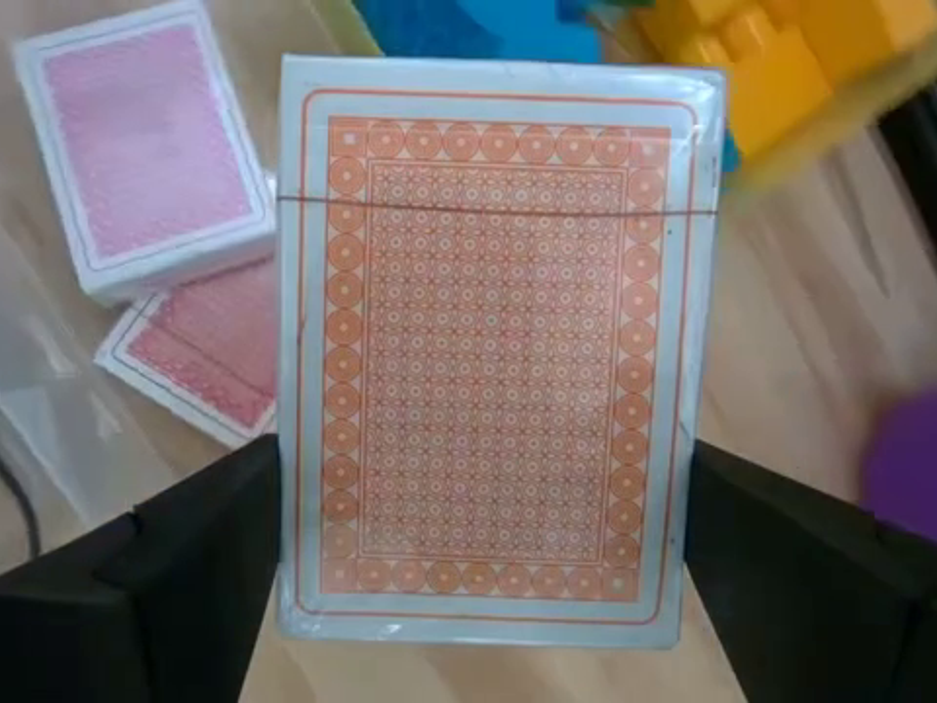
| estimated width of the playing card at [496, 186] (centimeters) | 6.4 |
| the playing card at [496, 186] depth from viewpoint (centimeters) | 9.4 |
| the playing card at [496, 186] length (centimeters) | 9.0 |
